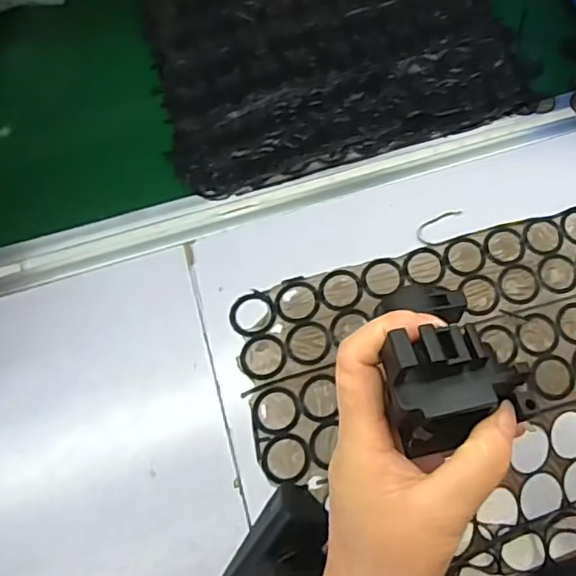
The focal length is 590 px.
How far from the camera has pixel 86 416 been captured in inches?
17.57

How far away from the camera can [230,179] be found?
49.5 cm

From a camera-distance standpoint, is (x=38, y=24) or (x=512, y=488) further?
(x=38, y=24)

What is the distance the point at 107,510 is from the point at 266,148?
0.29m

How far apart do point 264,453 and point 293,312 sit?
0.332ft

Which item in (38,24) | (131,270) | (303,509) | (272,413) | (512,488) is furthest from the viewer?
(38,24)

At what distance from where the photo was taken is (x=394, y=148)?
482 mm

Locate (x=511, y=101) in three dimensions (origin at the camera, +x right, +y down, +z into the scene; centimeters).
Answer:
(19.3, -16.2, 47.1)

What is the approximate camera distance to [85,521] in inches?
16.47

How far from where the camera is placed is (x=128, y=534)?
1.354ft

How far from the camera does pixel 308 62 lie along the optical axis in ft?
1.70

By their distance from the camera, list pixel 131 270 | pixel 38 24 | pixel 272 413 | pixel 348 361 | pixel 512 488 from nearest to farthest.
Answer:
pixel 348 361, pixel 512 488, pixel 272 413, pixel 131 270, pixel 38 24

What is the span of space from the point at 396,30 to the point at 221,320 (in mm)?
306

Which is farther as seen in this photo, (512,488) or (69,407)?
(69,407)

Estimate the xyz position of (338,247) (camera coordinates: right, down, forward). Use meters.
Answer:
(0.042, -0.033, 0.457)

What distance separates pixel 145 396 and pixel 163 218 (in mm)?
141

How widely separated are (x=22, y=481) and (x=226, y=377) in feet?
0.46

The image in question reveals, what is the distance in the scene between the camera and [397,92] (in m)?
0.49

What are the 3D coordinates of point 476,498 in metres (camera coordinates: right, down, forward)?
(0.077, 0.085, 0.229)

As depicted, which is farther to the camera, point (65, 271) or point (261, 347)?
point (65, 271)

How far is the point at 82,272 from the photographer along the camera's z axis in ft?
1.59

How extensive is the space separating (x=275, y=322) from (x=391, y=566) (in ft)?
0.77

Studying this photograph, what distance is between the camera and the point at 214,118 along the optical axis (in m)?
0.52
